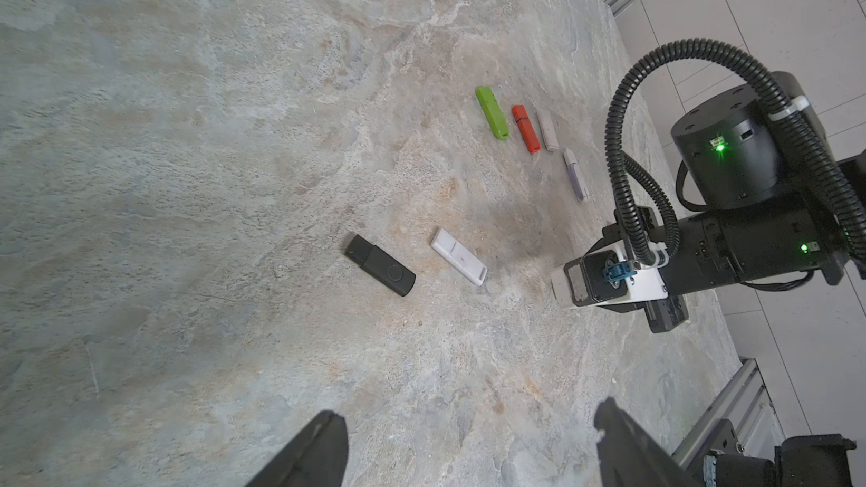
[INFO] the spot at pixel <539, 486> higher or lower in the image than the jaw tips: lower
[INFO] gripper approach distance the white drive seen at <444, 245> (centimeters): 19
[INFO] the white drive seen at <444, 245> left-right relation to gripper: left
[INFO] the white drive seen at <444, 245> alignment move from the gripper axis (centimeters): left by 2 and down by 6
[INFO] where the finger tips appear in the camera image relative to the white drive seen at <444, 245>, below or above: below
